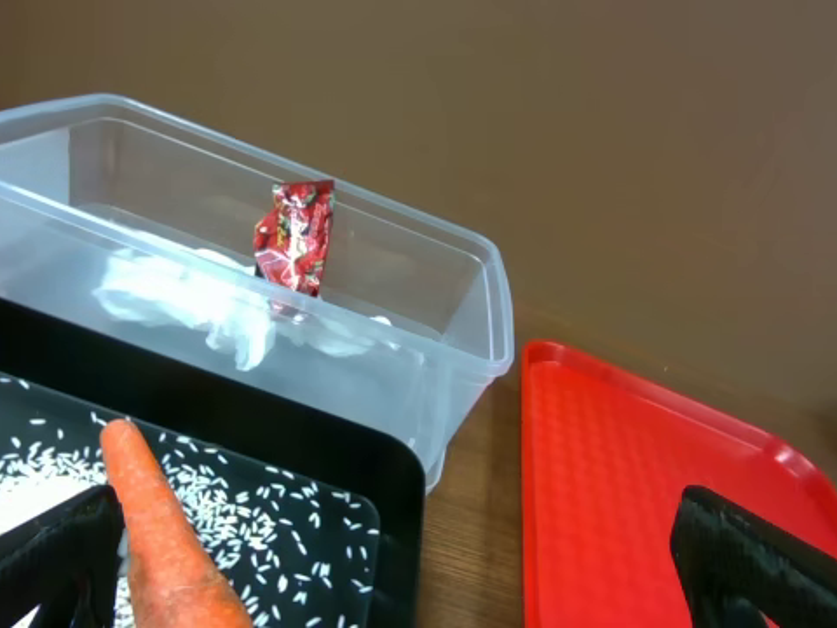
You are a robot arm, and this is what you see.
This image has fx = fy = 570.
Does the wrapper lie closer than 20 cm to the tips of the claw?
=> No
